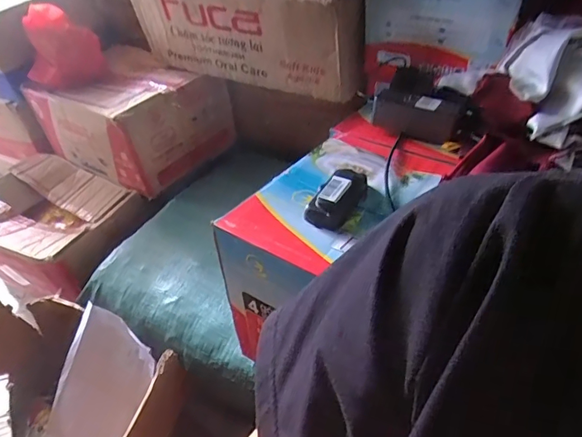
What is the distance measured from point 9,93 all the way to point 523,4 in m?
1.34

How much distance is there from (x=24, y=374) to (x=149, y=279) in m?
0.35

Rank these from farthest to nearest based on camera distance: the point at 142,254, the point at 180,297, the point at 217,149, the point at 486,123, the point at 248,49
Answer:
the point at 217,149 → the point at 248,49 → the point at 142,254 → the point at 180,297 → the point at 486,123

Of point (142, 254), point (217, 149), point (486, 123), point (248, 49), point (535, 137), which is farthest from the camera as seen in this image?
point (217, 149)

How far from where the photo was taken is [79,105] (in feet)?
3.75

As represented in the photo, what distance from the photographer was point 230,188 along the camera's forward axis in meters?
1.10

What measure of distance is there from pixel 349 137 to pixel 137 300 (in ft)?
1.73

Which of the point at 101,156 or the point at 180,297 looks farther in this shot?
the point at 101,156

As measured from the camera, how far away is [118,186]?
49.33 inches

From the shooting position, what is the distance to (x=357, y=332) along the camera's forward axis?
200mm

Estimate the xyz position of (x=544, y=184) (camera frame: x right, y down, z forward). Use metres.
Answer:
(0.095, -0.013, 0.168)

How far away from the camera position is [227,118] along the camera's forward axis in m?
1.30

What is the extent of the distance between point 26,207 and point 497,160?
4.131 feet

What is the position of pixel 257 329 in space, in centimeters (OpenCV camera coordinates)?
(-4.7, 15.8, 63.7)

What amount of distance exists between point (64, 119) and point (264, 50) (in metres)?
0.58

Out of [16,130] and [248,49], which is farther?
[16,130]

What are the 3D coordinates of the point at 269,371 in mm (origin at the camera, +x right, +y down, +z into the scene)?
(-14, 97, 285)

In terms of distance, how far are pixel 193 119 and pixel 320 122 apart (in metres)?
0.35

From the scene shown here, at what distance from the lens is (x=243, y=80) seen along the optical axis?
3.879 ft

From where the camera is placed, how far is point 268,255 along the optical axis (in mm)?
528

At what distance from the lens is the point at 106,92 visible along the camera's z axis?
3.952 ft

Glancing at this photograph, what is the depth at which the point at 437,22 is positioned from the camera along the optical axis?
842 millimetres

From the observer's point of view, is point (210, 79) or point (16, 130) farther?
point (16, 130)
